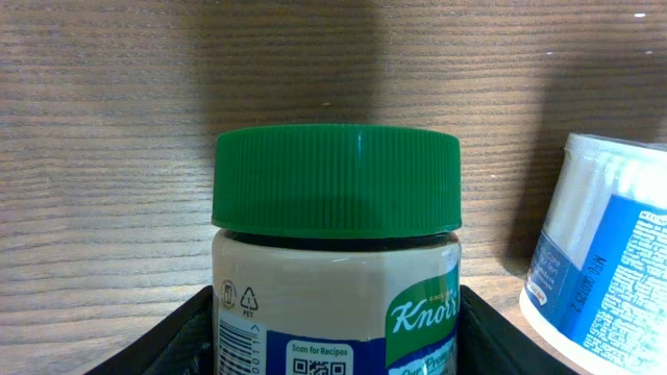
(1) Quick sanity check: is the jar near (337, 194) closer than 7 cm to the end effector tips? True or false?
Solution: True.
